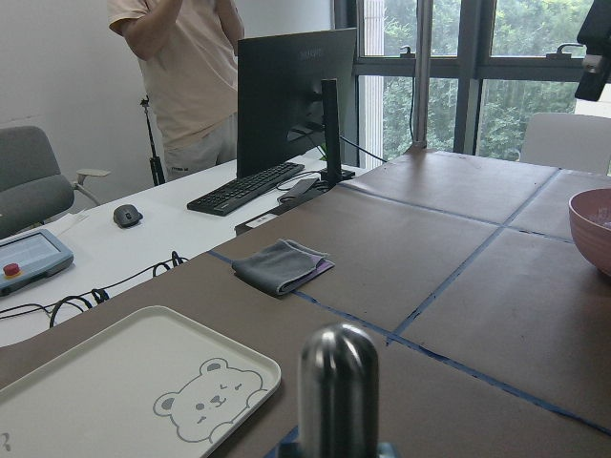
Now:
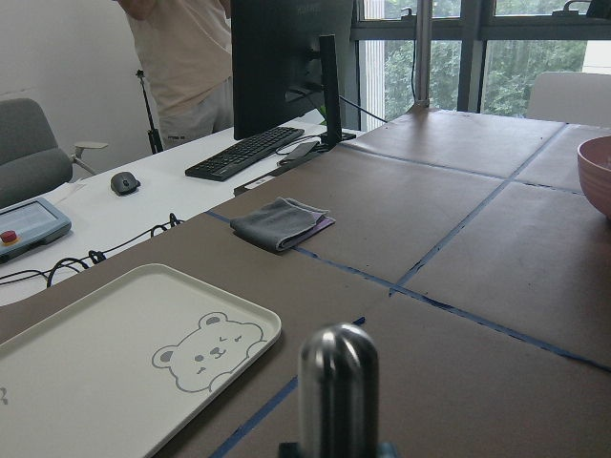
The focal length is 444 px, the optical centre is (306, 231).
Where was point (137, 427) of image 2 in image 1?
out of view
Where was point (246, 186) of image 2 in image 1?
[248, 224]
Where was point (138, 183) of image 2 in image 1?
[141, 216]
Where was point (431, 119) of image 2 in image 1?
[428, 161]
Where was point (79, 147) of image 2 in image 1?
[82, 174]
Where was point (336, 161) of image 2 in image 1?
[336, 202]
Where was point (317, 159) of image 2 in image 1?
[317, 199]
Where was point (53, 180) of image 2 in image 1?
[55, 206]
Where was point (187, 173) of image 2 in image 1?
[189, 206]
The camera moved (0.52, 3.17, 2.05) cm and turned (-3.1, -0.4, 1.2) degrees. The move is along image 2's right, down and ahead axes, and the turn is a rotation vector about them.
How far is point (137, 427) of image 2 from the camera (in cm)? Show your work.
In image 1: out of view, so can't triangulate
Depth by eye ≈ 40.8 cm
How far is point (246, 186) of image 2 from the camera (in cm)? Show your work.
In image 1: (248, 224)
Lens distortion: small
Without the rotation = (248, 224) rotated by (3.1, 0.4, -1.2) degrees = (251, 201)
Disparity in y = 201 - 186 = 15 px
Pixels from centre = 201 - 231 = -30 px
Depth = (focal length × move down - pixels from centre × move ahead) / disparity = (444 × 3.17 - (-30) × 2.05) / 15 = (1407.48 - (-61.5)) / 15 = 1468.98 / 15 = 97.9 cm
